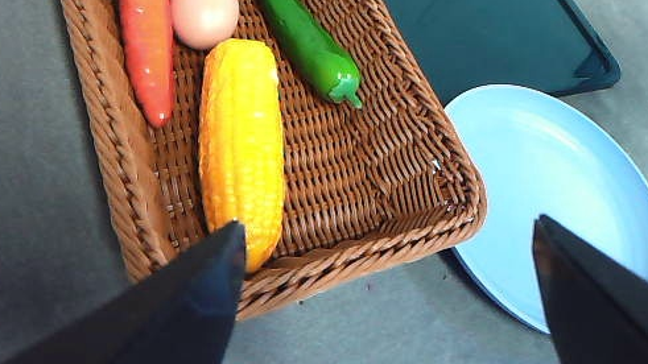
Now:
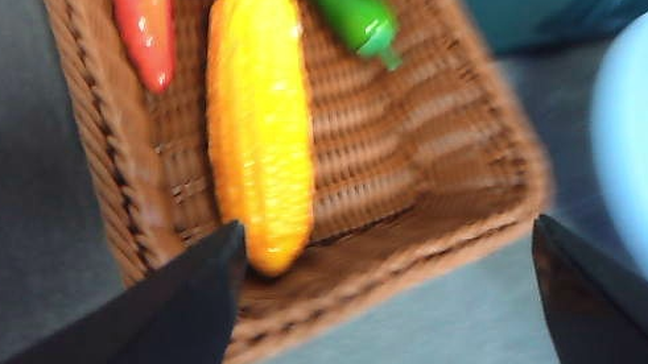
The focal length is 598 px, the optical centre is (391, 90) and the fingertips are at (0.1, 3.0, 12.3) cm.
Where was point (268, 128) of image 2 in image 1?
[248, 147]
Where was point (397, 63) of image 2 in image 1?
[363, 103]
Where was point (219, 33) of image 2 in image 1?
[211, 74]
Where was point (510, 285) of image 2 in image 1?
[457, 304]
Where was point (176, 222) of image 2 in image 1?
[169, 232]
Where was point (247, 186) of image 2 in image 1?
[228, 193]
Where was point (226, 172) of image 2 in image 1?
[212, 183]
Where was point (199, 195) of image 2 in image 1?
[190, 212]
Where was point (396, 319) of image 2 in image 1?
[359, 327]
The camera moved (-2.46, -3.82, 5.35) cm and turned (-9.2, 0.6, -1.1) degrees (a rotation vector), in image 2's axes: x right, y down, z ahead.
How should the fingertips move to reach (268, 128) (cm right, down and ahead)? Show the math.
Same point in image 1: (248, 147)
Lens distortion: small
Corrected for the turn = (248, 147) rotated by (9.2, -0.6, 1.1) degrees = (241, 48)
Parallax in y = 48 - 128 = -80 px
Pixels from centre = 48 - 90 = -42 px
Depth = (focal length × move down - pixels from centre × move ahead) / parallax = (598 × (-3.82) - (-42) × 5.35) / (-80) = (-2284.36 - (-224.7)) / (-80) = -2059.66 / (-80) = 25.7 cm
Right of the camera = (x - centre x) × depth / focal length = (268 - 391) × 25.7 / 598 = -5.3 cm
Down from the camera = (y - centre y) × depth / focal length = (128 - 90) × 25.7 / 598 = 1.6 cm
Offset = (right, down, depth) - fingertips = (-5.3, 1.6, 25.7) - (0.1, 3.0, 12.3) = (-5.4, -1.4, 13.4) cm
Would the fingertips close on that exact spot? no
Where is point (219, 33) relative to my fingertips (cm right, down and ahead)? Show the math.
Same point in image 1: (211, 74)
Lens distortion: small
Corrected for the turn = (211, 74) rotated by (9.2, -0.6, 1.1) degrees = (202, -27)
Parallax in y = -27 - 33 = -60 px
Pixels from centre = -27 - 90 = -117 px
Depth = (focal length × move down - pixels from centre × move ahead) / parallax = (598 × (-3.82) - (-117) × 5.35) / (-60) = (-2284.36 - (-625.95)) / (-60) = -1658.41 / (-60) = 27.6 cm
Right of the camera = (x - centre x) × depth / focal length = (219 - 391) × 27.6 / 598 = -7.9 cm
Down from the camera = (y - centre y) × depth / focal length = (33 - 90) × 27.6 / 598 = -2.6 cm
Offset = (right, down, depth) - fingertips = (-7.9, -2.6, 27.6) - (0.1, 3.0, 12.3) = (-8.0, -5.6, 15.3) cm
Would the fingertips close on that exact spot? no
